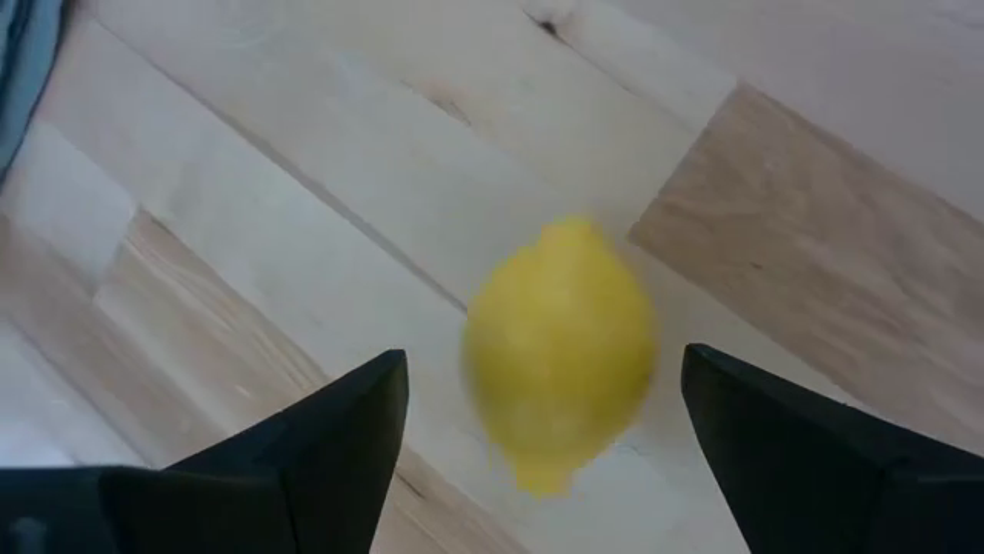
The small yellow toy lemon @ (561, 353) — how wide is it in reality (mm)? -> 50 mm
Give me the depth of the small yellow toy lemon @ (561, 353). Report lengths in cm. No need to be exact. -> 11 cm
